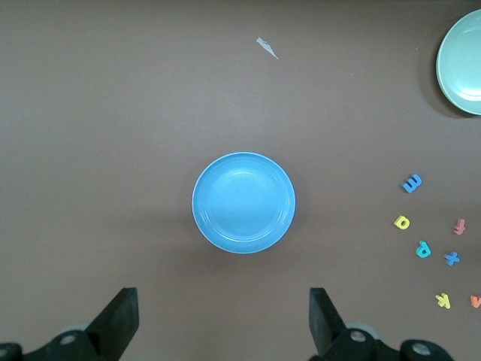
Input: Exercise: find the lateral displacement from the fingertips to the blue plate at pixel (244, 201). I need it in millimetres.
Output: 13 right
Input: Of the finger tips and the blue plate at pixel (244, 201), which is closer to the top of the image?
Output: the blue plate at pixel (244, 201)
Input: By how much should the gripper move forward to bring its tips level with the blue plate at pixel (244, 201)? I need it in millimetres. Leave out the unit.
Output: 415
